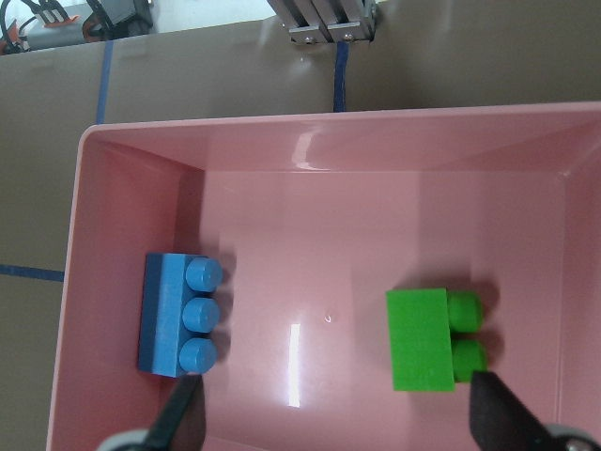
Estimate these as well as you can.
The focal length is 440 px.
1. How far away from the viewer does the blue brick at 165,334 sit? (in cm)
34.1 centimetres
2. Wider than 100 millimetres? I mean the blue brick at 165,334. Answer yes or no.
no
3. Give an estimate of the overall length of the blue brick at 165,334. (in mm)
93 millimetres
